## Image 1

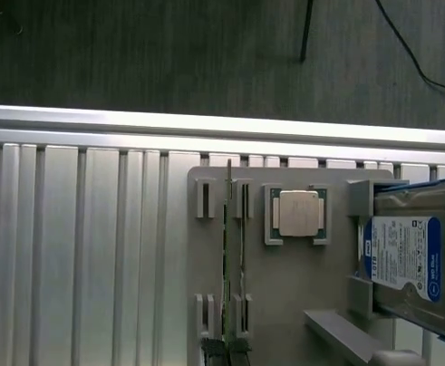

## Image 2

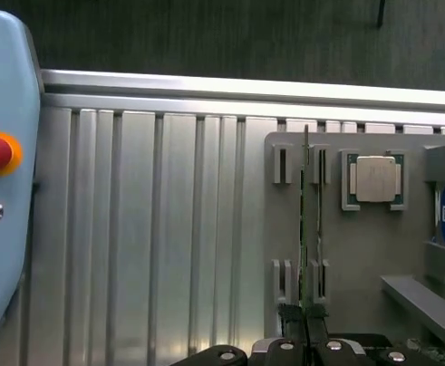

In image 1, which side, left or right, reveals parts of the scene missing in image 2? Right.
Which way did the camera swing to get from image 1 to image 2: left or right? Left.
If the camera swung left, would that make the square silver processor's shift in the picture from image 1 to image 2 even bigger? Yes.
